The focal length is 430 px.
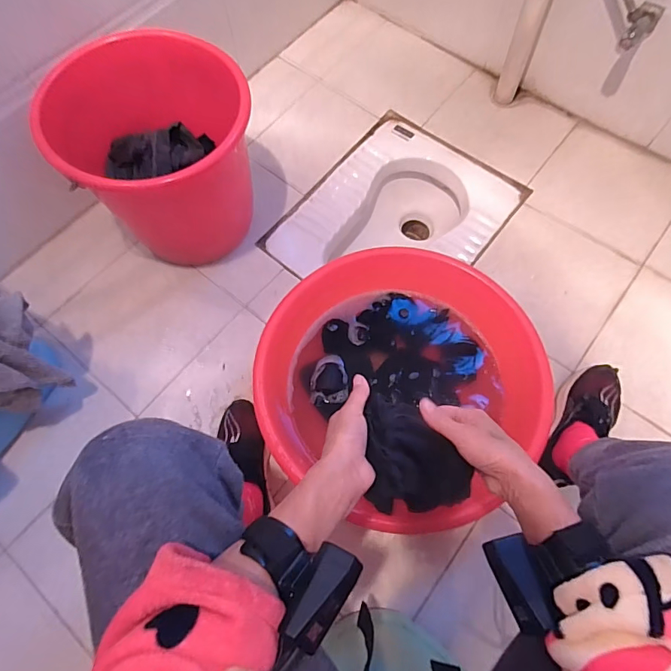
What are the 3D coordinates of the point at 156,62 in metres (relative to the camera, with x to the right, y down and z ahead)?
(-0.344, -0.522, 0.824)

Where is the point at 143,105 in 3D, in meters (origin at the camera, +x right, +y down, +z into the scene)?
(-0.383, -0.458, 0.858)

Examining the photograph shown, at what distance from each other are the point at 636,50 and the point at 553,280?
1.746ft

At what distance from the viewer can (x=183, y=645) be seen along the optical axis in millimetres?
269

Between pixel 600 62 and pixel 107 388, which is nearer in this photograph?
pixel 107 388

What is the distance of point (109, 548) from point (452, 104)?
1237 mm

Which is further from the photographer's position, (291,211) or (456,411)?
(291,211)

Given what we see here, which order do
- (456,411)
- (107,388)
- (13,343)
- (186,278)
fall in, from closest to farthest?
1. (456,411)
2. (13,343)
3. (107,388)
4. (186,278)

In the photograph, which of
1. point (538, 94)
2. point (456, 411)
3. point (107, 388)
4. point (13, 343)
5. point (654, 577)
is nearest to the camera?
point (654, 577)

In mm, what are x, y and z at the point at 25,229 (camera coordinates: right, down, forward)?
(-677, -233, 941)

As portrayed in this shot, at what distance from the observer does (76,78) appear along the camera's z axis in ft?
2.418

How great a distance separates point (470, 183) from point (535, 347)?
533mm

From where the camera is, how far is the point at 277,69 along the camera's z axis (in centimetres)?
119.9

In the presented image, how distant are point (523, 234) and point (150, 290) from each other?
0.865m

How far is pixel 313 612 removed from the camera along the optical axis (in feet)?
1.008

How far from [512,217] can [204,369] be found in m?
0.788

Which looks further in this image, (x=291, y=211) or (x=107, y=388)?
(x=291, y=211)

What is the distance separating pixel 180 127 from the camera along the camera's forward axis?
2.999 ft

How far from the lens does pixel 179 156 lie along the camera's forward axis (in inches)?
34.65

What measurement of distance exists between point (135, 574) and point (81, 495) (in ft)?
0.232

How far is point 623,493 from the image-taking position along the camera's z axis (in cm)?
38.1

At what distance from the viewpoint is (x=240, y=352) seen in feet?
2.974

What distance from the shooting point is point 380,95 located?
1.173 meters
